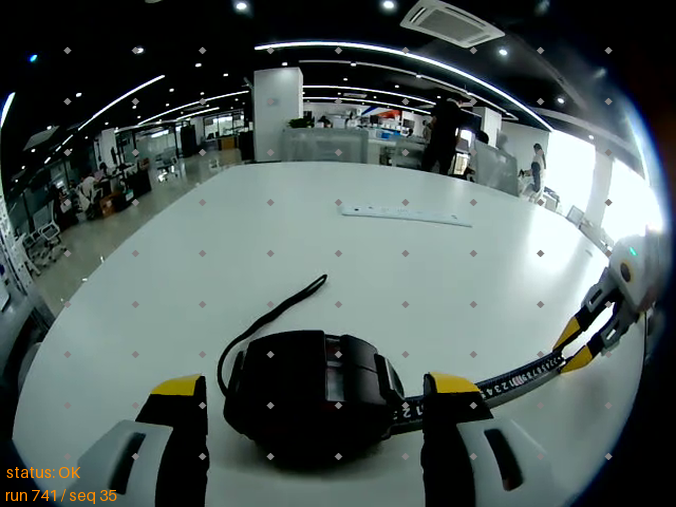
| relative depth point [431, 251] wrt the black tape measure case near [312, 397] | 23.7 cm |
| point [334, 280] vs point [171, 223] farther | point [171, 223] |
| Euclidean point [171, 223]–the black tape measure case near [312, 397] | 45.4 cm |
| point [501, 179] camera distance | 105.7 cm |
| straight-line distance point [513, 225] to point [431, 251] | 39.3 cm |
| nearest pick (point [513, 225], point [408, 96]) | point [513, 225] |
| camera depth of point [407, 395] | 14.2 cm |
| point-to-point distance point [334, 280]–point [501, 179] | 151.5 cm |
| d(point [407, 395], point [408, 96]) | 709.9 cm |
